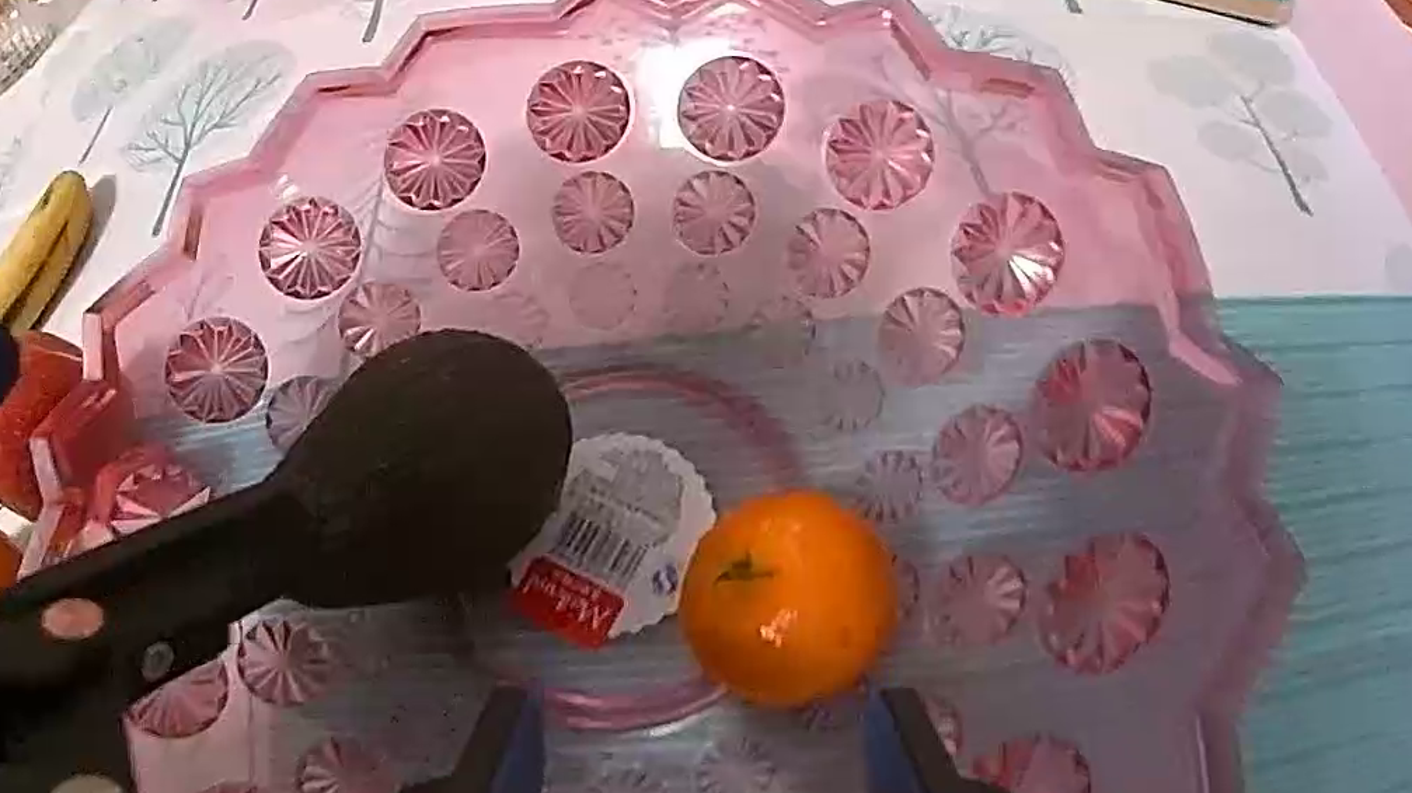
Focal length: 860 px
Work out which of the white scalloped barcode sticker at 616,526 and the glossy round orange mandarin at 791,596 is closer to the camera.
glossy round orange mandarin

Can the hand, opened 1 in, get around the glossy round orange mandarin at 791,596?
no

